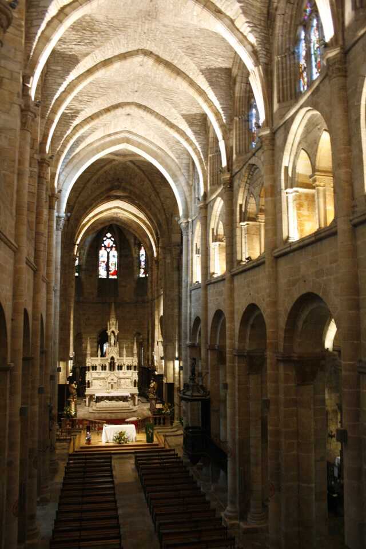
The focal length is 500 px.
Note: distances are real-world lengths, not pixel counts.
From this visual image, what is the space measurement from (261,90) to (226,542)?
13.1 m

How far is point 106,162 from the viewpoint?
108ft

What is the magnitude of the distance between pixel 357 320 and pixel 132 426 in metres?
20.4

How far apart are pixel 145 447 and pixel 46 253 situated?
40.8ft

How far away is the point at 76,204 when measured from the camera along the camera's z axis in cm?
3531

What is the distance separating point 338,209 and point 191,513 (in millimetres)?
10228

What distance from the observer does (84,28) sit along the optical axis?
18.2 metres

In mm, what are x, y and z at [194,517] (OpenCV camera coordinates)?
(335, 7290, 14930)

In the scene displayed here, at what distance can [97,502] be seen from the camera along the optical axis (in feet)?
54.2

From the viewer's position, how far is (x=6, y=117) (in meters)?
12.0

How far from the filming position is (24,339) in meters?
15.4

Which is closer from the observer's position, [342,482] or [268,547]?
[268,547]

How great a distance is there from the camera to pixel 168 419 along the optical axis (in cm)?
3244

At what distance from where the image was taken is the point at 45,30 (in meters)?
14.2

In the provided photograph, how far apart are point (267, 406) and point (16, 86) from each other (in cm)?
1087

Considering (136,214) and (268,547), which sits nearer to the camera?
(268,547)

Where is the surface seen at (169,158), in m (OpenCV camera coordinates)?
(-0.76, -6.51, 27.97)

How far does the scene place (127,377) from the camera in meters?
37.4

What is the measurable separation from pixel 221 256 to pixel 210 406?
661cm

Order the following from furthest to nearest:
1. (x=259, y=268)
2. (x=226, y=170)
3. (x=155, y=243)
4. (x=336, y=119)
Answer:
(x=155, y=243)
(x=226, y=170)
(x=259, y=268)
(x=336, y=119)

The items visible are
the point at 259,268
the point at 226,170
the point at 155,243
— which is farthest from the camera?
the point at 155,243

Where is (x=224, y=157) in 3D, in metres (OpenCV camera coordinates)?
(1.66, -4.68, 19.91)

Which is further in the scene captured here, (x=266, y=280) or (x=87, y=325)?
(x=87, y=325)
